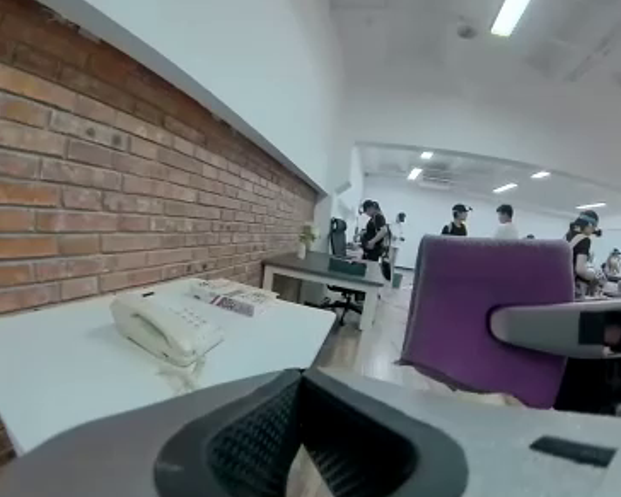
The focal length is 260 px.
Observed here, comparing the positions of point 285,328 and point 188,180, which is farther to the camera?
point 188,180

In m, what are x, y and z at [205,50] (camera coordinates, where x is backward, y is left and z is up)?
(-0.660, 0.327, 0.633)

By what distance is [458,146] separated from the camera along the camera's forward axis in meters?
2.56

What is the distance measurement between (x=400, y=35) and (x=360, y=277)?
2.49 meters

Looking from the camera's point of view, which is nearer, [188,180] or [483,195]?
[188,180]

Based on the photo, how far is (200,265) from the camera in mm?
1081

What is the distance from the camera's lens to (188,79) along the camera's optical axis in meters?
0.65

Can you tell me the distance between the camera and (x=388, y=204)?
5.33 meters

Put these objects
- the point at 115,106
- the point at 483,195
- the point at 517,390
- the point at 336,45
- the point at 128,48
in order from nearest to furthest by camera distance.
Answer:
the point at 517,390 → the point at 128,48 → the point at 115,106 → the point at 336,45 → the point at 483,195

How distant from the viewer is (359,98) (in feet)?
9.23

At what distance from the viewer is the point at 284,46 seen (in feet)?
3.88

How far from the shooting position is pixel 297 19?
1273 millimetres

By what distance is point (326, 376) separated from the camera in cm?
9.9

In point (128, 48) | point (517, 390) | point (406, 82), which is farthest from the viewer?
point (406, 82)

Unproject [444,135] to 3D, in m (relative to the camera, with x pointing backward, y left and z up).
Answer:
(-2.595, -1.511, 1.253)

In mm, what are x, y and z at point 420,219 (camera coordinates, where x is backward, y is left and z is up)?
(-5165, -2296, 599)

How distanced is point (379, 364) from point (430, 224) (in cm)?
389.2

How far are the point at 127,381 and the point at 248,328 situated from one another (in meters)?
0.33

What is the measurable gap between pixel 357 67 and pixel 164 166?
2.97 metres

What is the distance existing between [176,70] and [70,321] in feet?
2.38

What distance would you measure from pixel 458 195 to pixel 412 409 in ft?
19.25

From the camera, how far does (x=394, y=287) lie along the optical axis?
17.178 feet

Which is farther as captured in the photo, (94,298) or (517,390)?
(94,298)
